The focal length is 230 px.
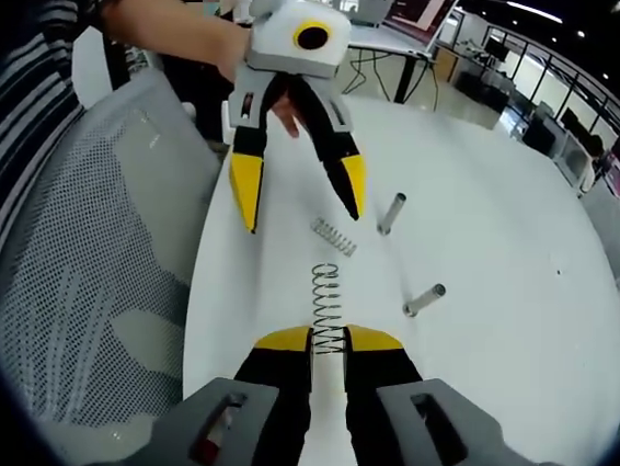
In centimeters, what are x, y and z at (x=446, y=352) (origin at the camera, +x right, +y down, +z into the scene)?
(13.6, 12.2, 18.2)

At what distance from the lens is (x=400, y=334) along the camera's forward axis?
0.194 metres

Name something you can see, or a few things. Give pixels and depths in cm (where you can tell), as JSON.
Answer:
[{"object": "loose spring", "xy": [333, 236], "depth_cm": 25.1}, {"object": "mesh office chair", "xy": [104, 297]}, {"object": "held spring", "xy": [328, 302], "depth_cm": 21.0}]

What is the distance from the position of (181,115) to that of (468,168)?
493mm

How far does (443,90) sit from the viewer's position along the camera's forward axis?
3.142 m

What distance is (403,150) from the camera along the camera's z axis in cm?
36.6

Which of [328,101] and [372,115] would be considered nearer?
[328,101]

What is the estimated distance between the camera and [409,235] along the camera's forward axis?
10.30 inches

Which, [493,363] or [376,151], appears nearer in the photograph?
[493,363]

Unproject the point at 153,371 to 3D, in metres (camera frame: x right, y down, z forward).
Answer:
(-0.153, 0.134, 0.157)

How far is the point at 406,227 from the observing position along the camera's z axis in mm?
269

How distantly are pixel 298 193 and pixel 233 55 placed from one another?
0.590ft

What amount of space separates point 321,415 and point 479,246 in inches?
11.27

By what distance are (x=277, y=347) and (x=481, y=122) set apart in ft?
13.802

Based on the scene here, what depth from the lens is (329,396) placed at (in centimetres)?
16.0

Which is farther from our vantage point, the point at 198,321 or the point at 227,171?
the point at 227,171

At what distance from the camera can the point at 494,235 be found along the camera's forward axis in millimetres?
276

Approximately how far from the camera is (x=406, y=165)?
343 mm
